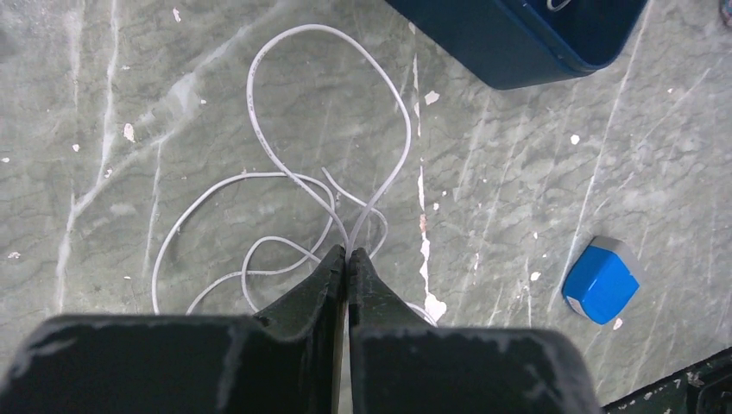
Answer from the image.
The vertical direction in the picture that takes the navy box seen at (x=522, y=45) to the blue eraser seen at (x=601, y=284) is down.
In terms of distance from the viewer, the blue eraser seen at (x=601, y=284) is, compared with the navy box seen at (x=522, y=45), farther.
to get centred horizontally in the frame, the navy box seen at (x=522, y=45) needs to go left.
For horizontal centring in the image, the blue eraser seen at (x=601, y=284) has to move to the left.
